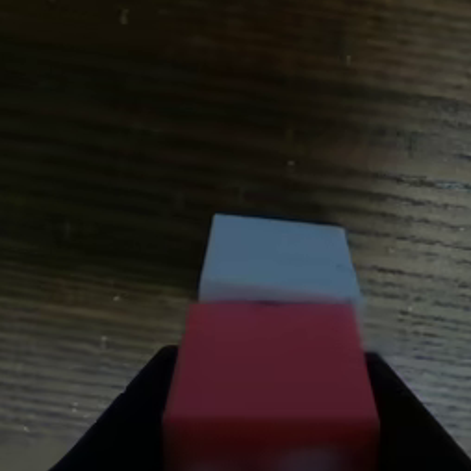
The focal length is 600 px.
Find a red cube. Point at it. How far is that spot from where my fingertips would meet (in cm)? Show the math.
Where the fingertips would meet: pixel (262, 387), depth ≈ 9.6 cm
Red cube: pixel (271, 412), depth ≈ 7.5 cm
Forward = object depth - fingertip depth = 7.5 - 9.6 = -2.1 cm
Right of the fingertips ≈ 0.1 cm
Down from the fingertips ≈ -0.5 cm
Straight-line distance = √(forward² + right² + down²) = √((-2.1)² + 0.1² + (-0.5)²) = 2.2 cm
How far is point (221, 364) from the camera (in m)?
0.083
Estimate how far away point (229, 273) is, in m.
0.101
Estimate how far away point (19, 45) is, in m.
0.107
